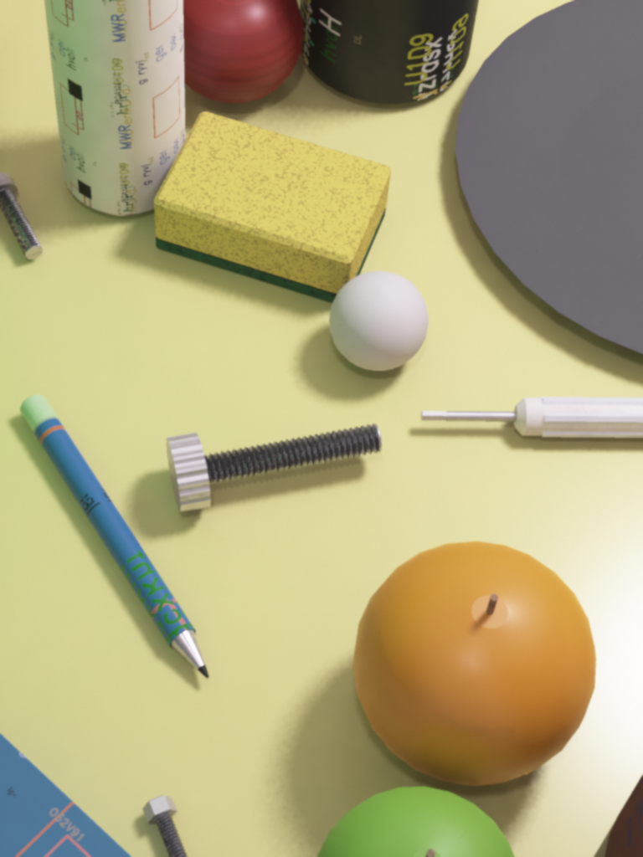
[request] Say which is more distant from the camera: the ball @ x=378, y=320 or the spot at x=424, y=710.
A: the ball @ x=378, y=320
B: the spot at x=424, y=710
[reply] A: the ball @ x=378, y=320
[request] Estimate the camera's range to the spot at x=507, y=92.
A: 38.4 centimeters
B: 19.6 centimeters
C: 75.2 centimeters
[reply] C: 75.2 centimeters
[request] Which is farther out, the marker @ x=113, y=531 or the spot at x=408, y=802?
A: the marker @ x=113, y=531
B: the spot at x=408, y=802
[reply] A: the marker @ x=113, y=531
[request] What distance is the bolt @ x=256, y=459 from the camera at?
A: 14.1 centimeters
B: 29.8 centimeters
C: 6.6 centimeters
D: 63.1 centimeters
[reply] D: 63.1 centimeters
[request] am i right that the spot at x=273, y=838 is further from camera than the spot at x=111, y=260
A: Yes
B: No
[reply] B: No
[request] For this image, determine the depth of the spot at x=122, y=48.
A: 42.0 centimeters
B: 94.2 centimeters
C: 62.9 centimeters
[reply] C: 62.9 centimeters
